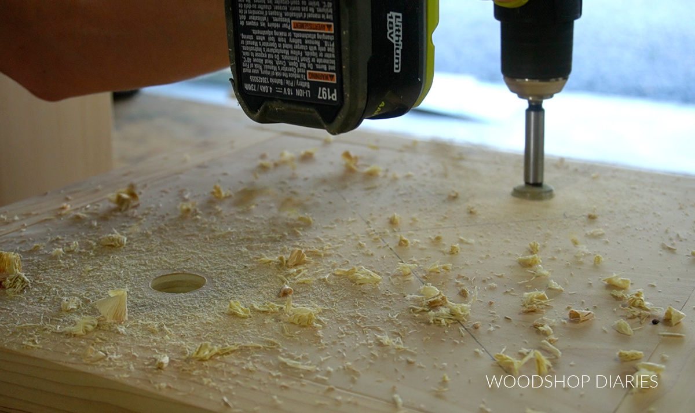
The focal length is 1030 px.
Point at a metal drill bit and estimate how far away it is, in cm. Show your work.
Location: (534, 156)
Opposite edges: (533, 198), (536, 99)
Size in the image = √((536 − 533)² + (198 − 99)²) = 99 px
Real size ≈ 5.4 cm
Depth = focal length × real size ÷ size in the image = 1030 × 5.4 ÷ 99 = 56.2 cm
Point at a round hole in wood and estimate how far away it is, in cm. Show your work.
Location: (178, 283)
Opposite edges: (149, 284), (205, 281)
Size in the image = √((205 − 149)² + (284 − 281)²) = 56 px
Real size ≈ 2.6 cm
Depth = focal length × real size ÷ size in the image = 1030 × 2.6 ÷ 56 = 47.8 cm
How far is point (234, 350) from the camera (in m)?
0.412
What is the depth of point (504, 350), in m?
0.408
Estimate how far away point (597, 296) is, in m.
0.447
